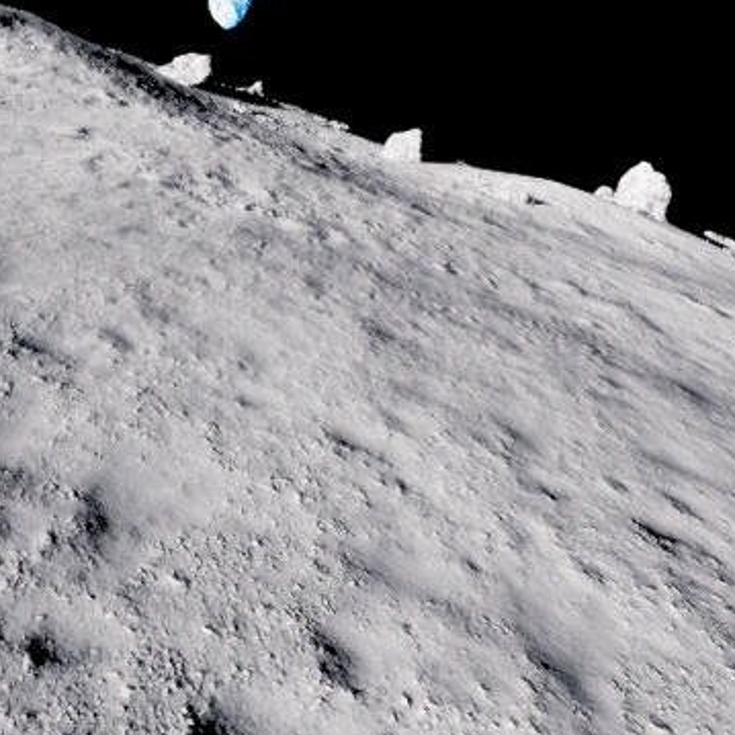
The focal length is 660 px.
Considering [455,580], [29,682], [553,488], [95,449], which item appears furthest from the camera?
[553,488]

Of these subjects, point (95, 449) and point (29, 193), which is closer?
point (95, 449)

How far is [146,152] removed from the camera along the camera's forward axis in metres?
21.7

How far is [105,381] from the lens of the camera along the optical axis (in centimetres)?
831

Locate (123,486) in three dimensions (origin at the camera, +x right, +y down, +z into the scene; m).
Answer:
(-2.31, 1.09, 6.68)

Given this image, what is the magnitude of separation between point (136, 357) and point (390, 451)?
11.9 ft

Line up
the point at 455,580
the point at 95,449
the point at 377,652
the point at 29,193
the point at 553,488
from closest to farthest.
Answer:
the point at 377,652 < the point at 455,580 < the point at 95,449 < the point at 553,488 < the point at 29,193

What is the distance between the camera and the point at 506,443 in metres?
9.52

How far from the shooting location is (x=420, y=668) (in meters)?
5.55

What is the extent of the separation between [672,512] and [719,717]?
132 inches

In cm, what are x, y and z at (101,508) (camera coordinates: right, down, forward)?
(-237, 122, 632)

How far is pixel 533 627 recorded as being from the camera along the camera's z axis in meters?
6.31

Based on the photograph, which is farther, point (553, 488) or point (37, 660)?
point (553, 488)

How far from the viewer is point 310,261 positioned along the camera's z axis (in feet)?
50.3

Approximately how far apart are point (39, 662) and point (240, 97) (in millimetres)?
47023

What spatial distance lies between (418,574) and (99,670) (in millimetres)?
2873

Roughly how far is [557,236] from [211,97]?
2554cm

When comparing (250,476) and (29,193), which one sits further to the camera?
(29,193)

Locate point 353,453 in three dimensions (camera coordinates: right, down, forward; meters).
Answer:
(-0.14, 1.00, 8.26)

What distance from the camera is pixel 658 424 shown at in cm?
1148

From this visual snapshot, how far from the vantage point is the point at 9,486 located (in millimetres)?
6286

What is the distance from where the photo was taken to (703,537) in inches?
332

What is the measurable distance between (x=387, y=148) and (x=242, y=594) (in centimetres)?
4137
